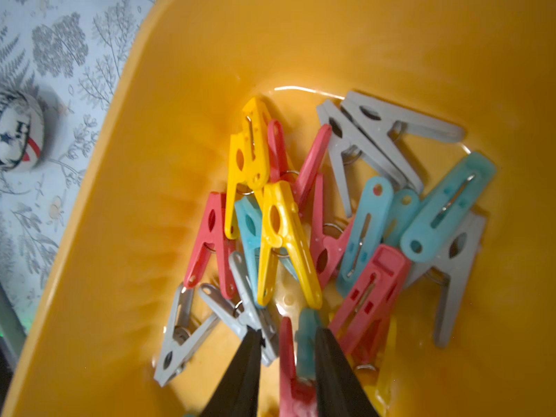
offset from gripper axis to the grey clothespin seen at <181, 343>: 6.4 centimeters left, 4.0 centimeters down
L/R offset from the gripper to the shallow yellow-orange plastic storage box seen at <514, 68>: 7.6 centimeters right
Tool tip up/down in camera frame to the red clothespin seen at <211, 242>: up
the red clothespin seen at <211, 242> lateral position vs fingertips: 4.4 centimeters left
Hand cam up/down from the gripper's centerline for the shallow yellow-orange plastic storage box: up
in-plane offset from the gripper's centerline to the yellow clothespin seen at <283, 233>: 0.3 centimeters left, 3.0 centimeters up
